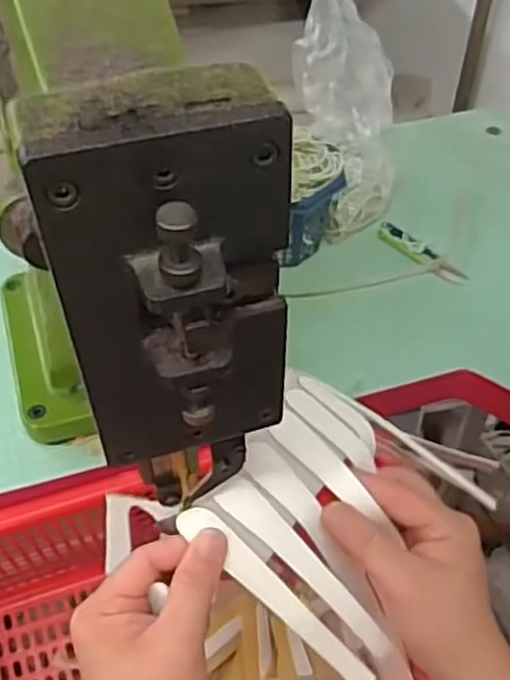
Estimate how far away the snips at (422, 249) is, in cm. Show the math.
Endpoints: (378, 227), (465, 280)
Actual size: about 10.2 cm
Apparent size = sqrt((465 - 378)^2 + (280 - 227)^2) = 102 px
Focal length: about 730 px
Depth = focal length * actual size / apparent size = 730 * 10.2 / 102 = 73.0 cm
